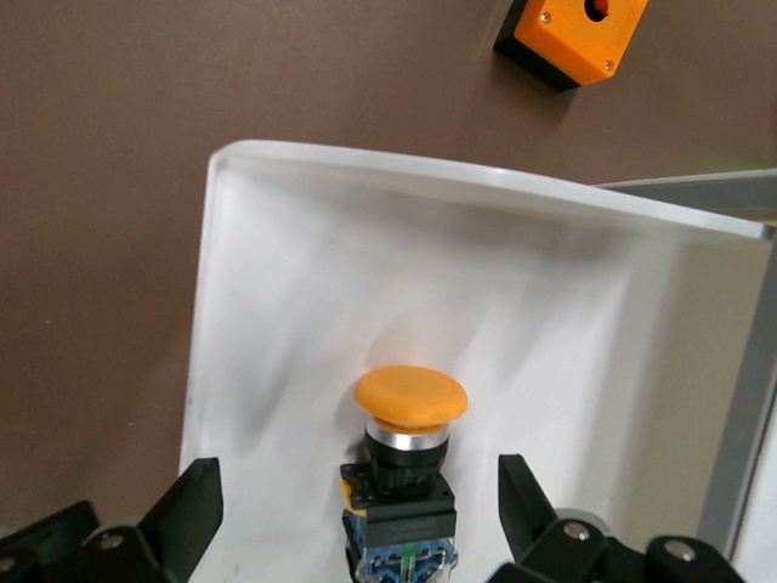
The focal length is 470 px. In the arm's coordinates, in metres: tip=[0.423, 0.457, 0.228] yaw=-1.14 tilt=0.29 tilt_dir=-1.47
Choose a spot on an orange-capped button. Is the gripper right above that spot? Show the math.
Orange-capped button: at (409, 467)
Going straight down, the gripper lands at: (341, 417)
Gap right in the picture ≈ 0.024 m
Gap up in the picture ≈ -0.015 m
Picture right, in the arm's axes = (cos(yaw), sin(yaw)) = (cos(-1.14), sin(-1.14)) = (0.418, -0.909)
Picture up, in the arm's axes = (-sin(yaw), cos(yaw)) = (0.909, 0.418)
Move = gap right * picture right + gap up * picture up = 0.024 * (0.418, -0.909) + (-0.015) * (0.909, 0.418) = (-0.004, -0.028) m
Target = tip + move = (0.423, 0.457) + (-0.004, -0.028) = (0.419, 0.429) m
Length of the move = sqrt((-0.004)^2 + (-0.028)^2) = 0.028 m
Lined up (within 0.02 m)? 0.028 >= 0.02, so no
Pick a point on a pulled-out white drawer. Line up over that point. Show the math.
Pulled-out white drawer: at (279, 315)
Going straight down, the gripper lands at: (341, 417)
Gap right in the picture ≈ -0.023 m
Gap up in the picture ≈ 0.049 m
Picture right, in the arm's axes = (cos(yaw), sin(yaw)) = (cos(-1.14), sin(-1.14)) = (0.418, -0.909)
Picture up, in the arm's axes = (-sin(yaw), cos(yaw)) = (0.909, 0.418)
Move = gap right * picture right + gap up * picture up = -0.023 * (0.418, -0.909) + 0.049 * (0.909, 0.418) = (0.035, 0.041) m
Target = tip + move = (0.423, 0.457) + (0.035, 0.041) = (0.458, 0.498) m
Length of the move = sqrt(0.035^2 + 0.041^2) = 0.054 m
Lined up before the move (within 0.02 m)? 0.054 >= 0.02, so no
